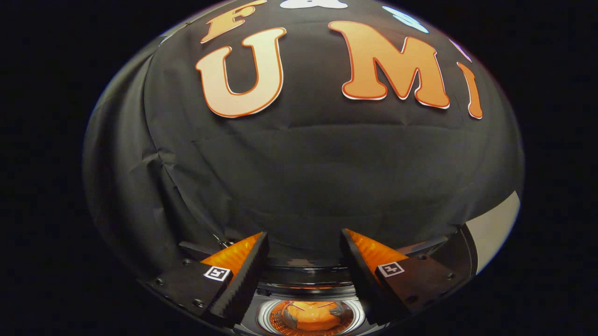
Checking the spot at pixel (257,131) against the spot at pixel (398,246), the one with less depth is the spot at pixel (257,131).
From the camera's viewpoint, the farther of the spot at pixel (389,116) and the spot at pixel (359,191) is the spot at pixel (359,191).
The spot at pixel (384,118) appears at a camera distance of 0.347 m.
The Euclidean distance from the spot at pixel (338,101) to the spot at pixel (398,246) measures 0.875 m.
